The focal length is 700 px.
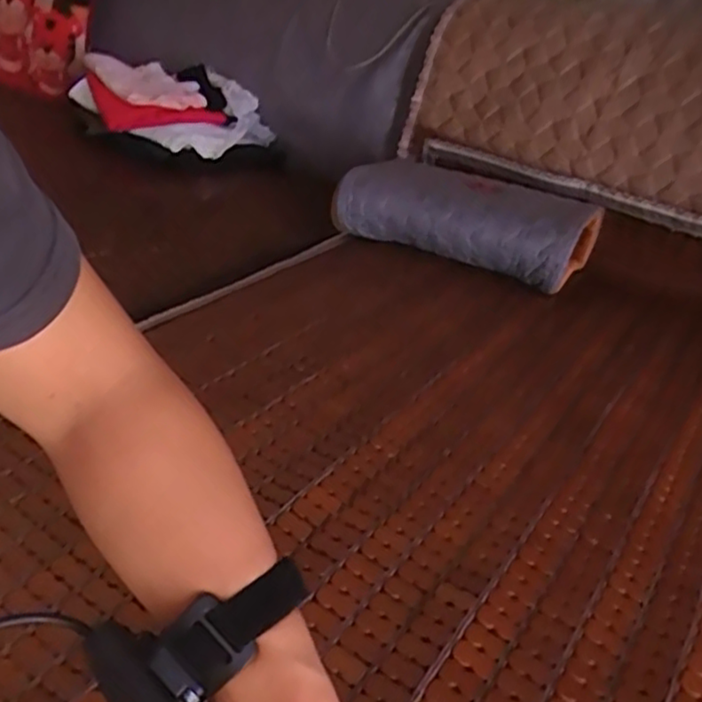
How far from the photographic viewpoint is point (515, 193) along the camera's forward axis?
1131 mm

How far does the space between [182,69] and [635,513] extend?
1.13 meters

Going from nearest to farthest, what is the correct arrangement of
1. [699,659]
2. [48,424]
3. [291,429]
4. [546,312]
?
[48,424] < [699,659] < [291,429] < [546,312]

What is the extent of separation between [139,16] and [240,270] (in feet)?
2.24

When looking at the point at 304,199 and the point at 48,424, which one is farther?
the point at 304,199

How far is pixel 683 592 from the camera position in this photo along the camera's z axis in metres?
0.53

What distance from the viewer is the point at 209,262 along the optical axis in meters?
1.04

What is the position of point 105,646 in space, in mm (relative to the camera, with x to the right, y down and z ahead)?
(-119, 143, 339)

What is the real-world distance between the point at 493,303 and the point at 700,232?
1.197ft

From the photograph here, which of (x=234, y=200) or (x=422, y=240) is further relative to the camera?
(x=234, y=200)

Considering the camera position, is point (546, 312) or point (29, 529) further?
point (546, 312)

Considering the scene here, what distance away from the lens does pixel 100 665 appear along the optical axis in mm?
334

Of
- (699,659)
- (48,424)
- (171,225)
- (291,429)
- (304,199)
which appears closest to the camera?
(48,424)

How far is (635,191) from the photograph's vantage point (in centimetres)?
109.0

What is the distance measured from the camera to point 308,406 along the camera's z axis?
0.69 metres

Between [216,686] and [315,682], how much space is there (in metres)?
0.04

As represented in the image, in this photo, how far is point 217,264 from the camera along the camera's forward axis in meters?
1.04

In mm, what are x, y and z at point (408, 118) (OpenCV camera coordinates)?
(98, -396, 1195)

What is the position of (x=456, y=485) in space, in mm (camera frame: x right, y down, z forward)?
(91, 117, 608)

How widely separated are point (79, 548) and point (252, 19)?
3.684 ft

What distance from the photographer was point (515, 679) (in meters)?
0.46

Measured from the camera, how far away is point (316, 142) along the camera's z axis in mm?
1277

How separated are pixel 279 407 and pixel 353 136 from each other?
0.71 meters
